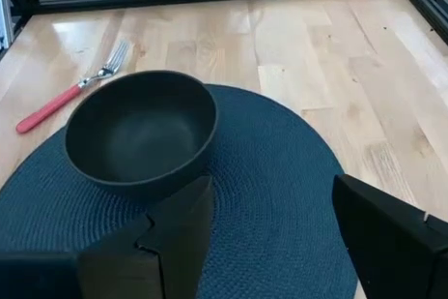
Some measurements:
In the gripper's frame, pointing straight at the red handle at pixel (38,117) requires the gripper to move down.
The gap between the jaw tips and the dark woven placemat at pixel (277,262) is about 19.8 cm.
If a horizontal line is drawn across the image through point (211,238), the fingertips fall above it.
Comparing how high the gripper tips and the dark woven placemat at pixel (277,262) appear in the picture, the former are higher.
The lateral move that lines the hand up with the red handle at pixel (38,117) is 28.3 cm to the left.
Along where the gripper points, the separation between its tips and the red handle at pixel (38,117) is 29.8 cm.
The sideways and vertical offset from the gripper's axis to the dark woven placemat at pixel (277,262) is 2.1 cm to the right and 15.1 cm down.
